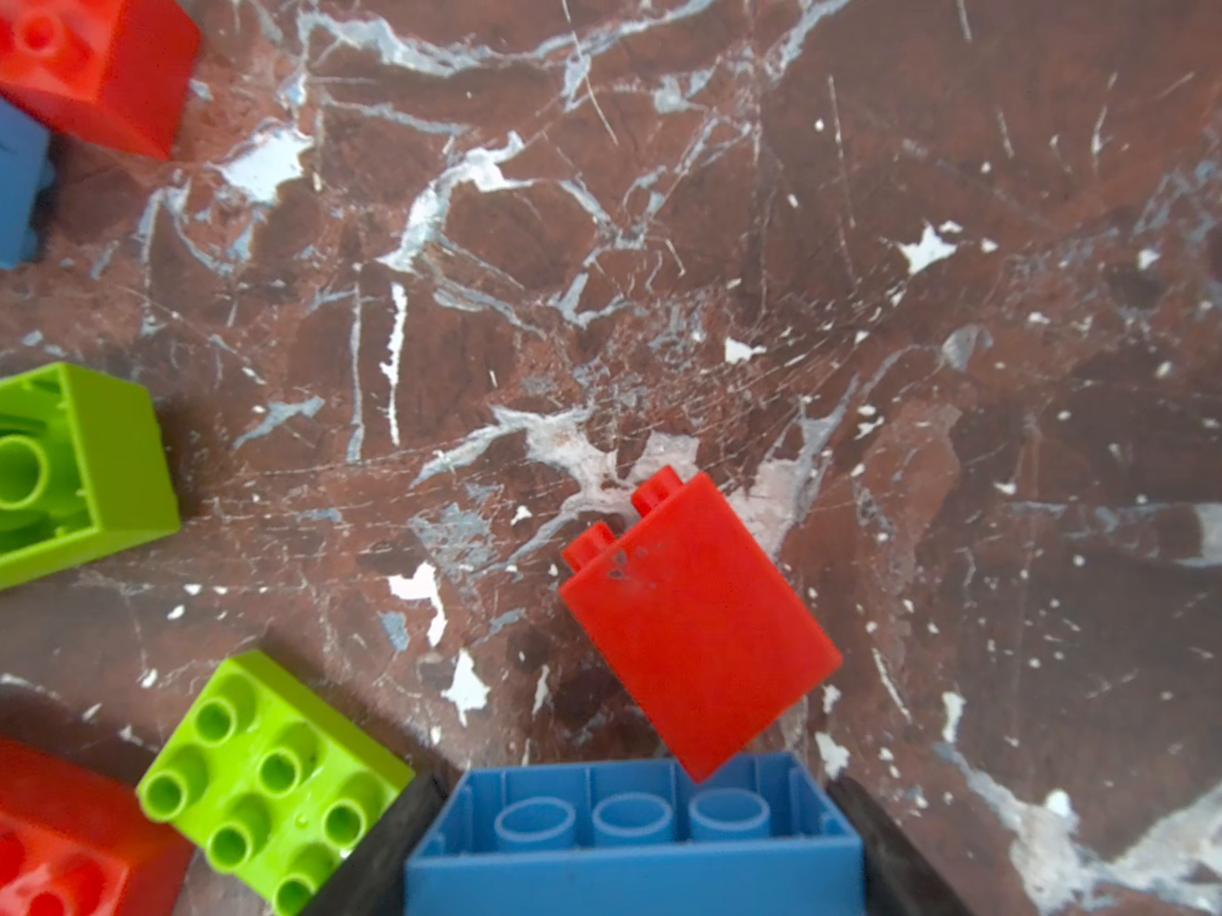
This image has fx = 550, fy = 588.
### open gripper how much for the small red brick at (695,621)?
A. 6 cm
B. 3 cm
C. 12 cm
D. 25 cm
B

